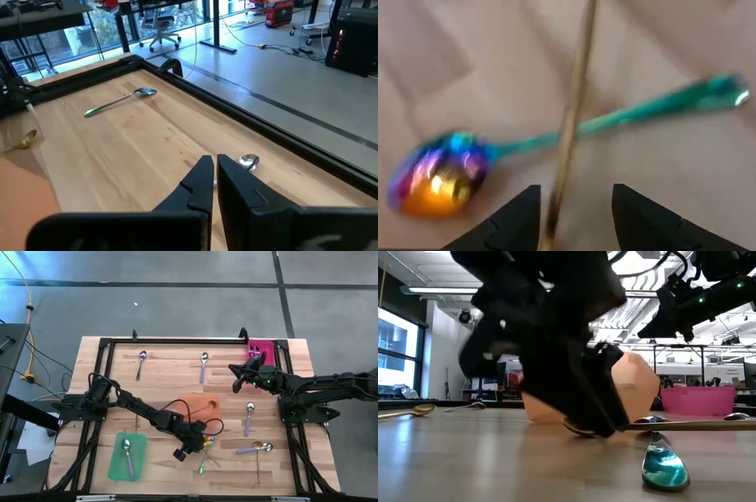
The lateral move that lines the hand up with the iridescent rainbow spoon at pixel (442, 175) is 5.2 centimetres left.
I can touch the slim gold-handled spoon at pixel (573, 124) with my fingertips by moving 0.2 centimetres left, 2.6 centimetres up and 1.9 centimetres forward.
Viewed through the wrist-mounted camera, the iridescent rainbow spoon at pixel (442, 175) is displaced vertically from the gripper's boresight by 1.3 centimetres up.
